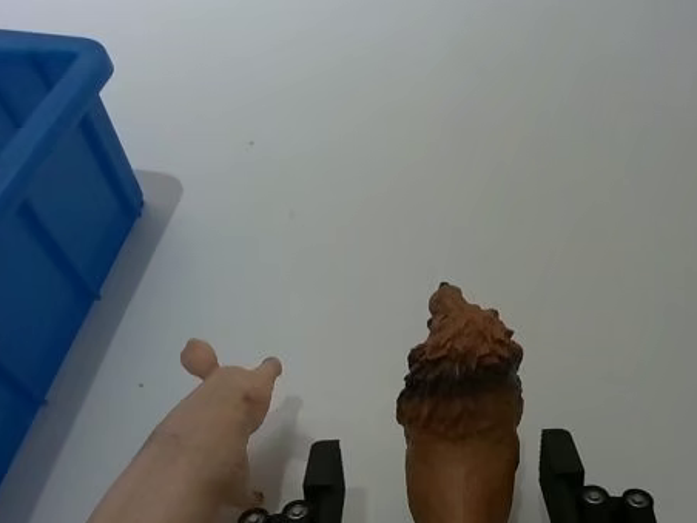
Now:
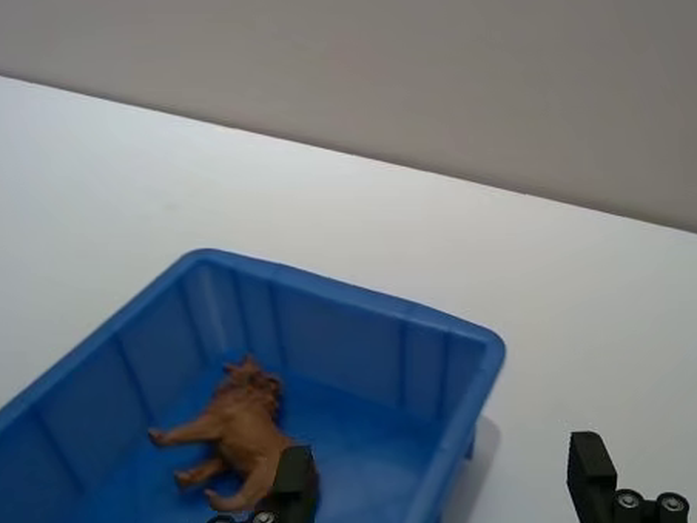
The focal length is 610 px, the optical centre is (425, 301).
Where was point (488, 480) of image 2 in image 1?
[165, 234]
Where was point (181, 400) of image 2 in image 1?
out of view
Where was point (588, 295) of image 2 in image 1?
[286, 34]
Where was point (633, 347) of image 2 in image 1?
[334, 74]
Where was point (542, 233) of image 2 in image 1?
out of view
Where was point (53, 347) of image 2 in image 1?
out of view
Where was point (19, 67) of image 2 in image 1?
out of view
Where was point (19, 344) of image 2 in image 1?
out of view
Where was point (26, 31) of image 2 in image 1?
out of view
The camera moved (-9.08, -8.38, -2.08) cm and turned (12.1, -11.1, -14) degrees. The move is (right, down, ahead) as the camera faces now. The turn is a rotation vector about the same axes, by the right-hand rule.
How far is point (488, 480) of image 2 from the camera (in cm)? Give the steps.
Same point in image 1: (165, 234)
Lens distortion: small
Without the rotation = (165, 234) rotated by (-12.1, 11.1, 14) degrees = (303, 319)
Disparity in x = 303 − 488 = -185 px
Pixels from centre = 303 − 425 = -122 px
Depth = (focal length × move right − pixels from centre × move ahead) / disparity = (610 × (-9.08) − (-122) × (-2.08)) / (-185) = (-5538.8 − 253.76) / (-185) = -5792.56 / (-185) = 31.3 cm
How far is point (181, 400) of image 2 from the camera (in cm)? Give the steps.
Same point in image 1: out of view, so can't triangulate
Depth ≈ 33.3 cm
